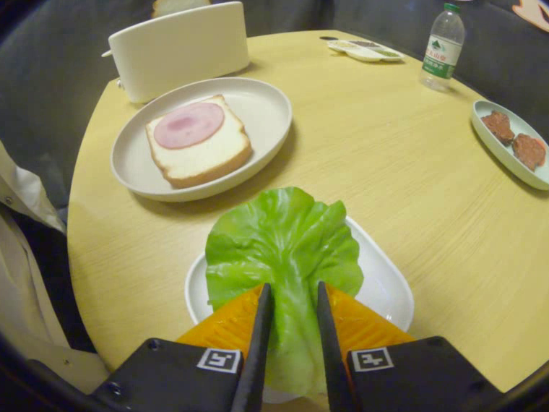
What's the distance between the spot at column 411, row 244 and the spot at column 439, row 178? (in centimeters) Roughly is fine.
~10 cm
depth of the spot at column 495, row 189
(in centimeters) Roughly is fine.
~19 cm
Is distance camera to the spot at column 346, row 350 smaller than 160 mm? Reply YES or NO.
YES
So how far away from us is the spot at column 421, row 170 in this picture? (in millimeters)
~213 mm
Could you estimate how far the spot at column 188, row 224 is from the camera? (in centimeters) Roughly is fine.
~20 cm
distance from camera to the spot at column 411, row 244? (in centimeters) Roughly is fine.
~17 cm
